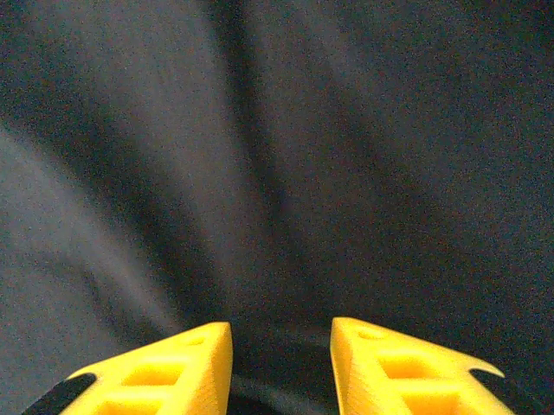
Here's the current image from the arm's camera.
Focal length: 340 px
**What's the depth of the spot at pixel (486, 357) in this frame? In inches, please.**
3.5 in.

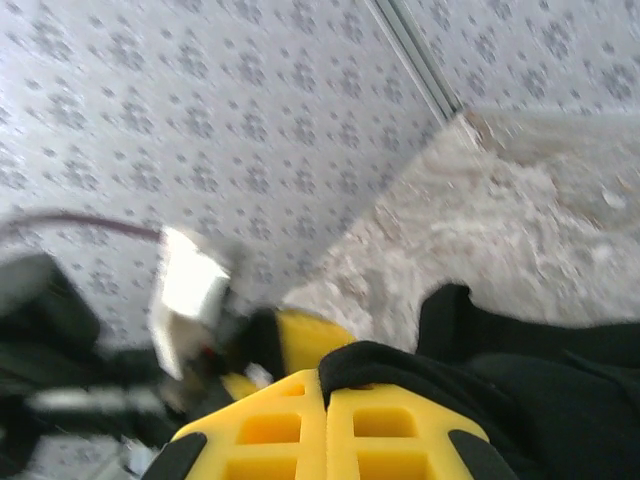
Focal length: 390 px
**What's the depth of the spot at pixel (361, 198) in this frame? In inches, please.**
29.5 in.

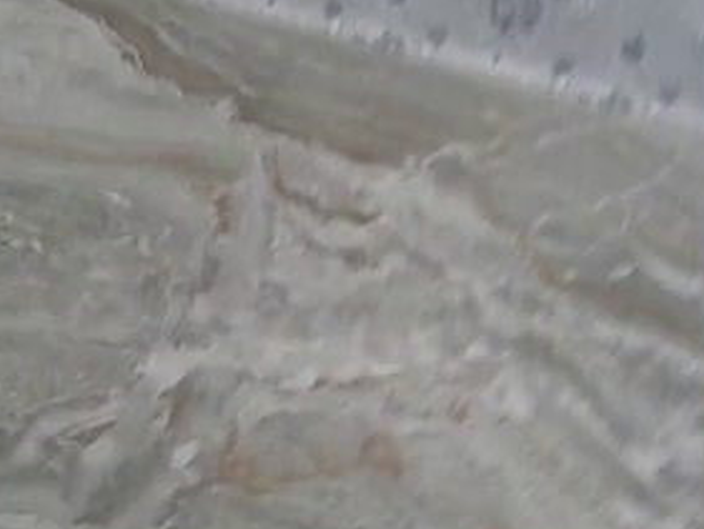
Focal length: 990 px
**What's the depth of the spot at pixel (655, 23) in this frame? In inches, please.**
18.7 in.

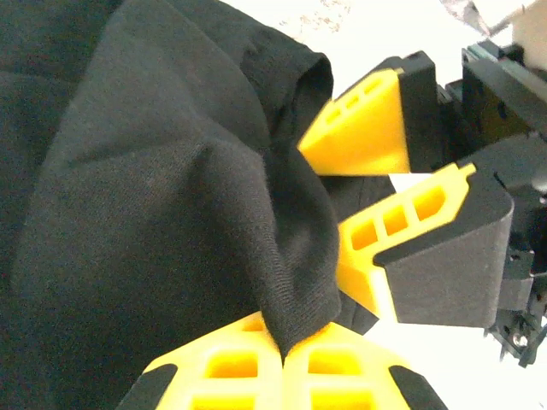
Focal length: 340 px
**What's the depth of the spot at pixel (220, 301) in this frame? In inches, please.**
4.2 in.

